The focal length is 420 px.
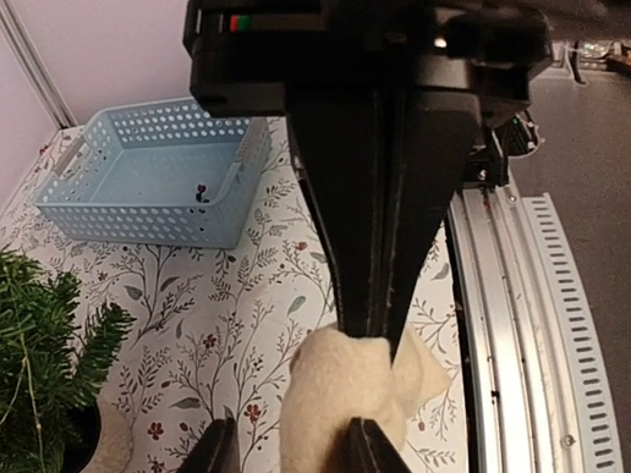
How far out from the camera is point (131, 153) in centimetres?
62.3

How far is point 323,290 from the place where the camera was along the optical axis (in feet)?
1.374

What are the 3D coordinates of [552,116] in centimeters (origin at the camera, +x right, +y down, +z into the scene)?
(35.7, -17.6, 54.1)

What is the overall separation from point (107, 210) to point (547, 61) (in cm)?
46.1

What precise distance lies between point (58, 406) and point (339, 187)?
9.49 inches

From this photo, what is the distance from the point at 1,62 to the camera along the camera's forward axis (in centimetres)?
58.9

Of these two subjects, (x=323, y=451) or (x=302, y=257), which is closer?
(x=323, y=451)

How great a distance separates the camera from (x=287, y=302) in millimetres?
415

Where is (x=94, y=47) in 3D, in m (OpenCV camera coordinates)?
(-0.413, -0.357, 0.653)

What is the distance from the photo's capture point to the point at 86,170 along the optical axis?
0.550 metres

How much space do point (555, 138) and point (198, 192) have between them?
497mm

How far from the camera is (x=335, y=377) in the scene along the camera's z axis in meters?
0.100

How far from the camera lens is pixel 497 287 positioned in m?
0.387

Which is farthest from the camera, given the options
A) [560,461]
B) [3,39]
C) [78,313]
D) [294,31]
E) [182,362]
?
[3,39]

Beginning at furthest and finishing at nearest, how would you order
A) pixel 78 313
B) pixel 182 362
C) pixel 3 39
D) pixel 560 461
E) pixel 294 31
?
pixel 3 39, pixel 78 313, pixel 182 362, pixel 560 461, pixel 294 31

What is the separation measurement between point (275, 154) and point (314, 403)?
49.6 cm

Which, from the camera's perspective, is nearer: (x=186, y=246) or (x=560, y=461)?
(x=560, y=461)

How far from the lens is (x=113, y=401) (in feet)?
1.194

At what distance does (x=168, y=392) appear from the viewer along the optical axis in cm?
36.6

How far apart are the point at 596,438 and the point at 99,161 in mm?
713

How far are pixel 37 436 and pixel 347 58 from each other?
257 mm

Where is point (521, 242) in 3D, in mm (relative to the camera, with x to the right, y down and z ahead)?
(223, 8, 415)

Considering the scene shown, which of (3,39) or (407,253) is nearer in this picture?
(407,253)
